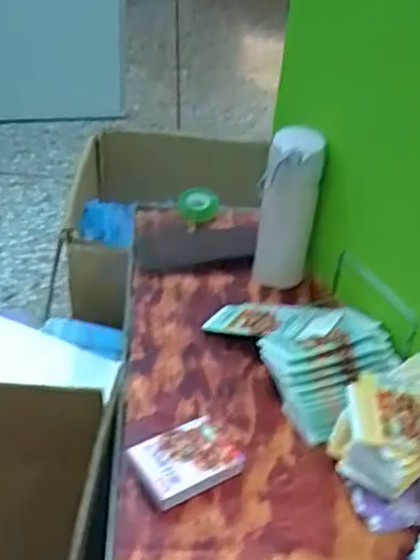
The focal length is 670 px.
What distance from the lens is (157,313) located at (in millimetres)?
828

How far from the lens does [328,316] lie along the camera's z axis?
0.785 metres

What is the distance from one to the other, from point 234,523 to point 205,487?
0.145ft

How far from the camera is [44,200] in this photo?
222.0 cm

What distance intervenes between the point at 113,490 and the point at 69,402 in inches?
4.65

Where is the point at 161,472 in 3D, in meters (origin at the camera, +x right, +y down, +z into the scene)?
(-0.045, 0.178, 0.601)

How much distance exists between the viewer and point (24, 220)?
2143 mm

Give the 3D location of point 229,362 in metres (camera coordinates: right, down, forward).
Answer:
(0.023, 0.096, 0.768)

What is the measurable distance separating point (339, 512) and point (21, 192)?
1864mm

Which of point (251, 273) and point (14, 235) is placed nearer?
point (251, 273)

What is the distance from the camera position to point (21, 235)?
2056 mm

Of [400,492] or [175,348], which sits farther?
[175,348]

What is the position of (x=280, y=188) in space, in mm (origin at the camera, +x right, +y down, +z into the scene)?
(83, -103, 795)

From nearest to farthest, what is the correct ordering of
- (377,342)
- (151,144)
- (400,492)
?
1. (400,492)
2. (377,342)
3. (151,144)

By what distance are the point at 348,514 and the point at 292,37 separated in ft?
2.044

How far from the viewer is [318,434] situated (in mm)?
678

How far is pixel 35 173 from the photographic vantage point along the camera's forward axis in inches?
93.37

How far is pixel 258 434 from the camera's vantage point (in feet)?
2.208

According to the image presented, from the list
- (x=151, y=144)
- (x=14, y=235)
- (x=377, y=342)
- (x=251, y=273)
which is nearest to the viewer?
(x=377, y=342)

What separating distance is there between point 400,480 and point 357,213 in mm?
521

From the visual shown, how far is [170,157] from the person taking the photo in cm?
140.5

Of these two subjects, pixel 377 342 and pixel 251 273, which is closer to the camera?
pixel 377 342

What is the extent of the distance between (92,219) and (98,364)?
0.375 meters
